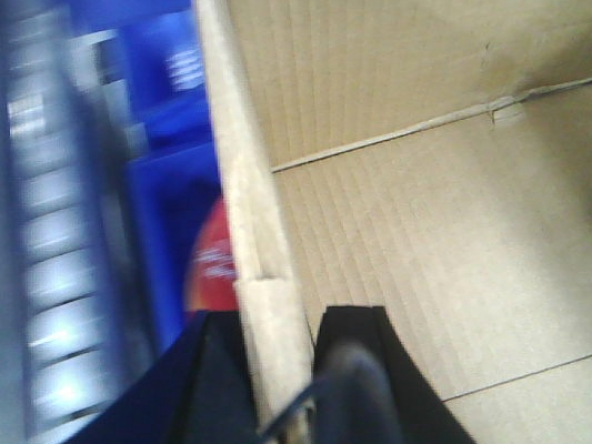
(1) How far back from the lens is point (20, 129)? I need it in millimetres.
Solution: Roughly 401 mm.
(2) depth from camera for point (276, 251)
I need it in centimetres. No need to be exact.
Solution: Roughly 10 cm.
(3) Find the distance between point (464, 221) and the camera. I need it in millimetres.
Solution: Roughly 314 mm.
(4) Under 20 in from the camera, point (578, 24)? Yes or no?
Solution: Yes.
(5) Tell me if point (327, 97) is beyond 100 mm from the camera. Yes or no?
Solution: Yes.
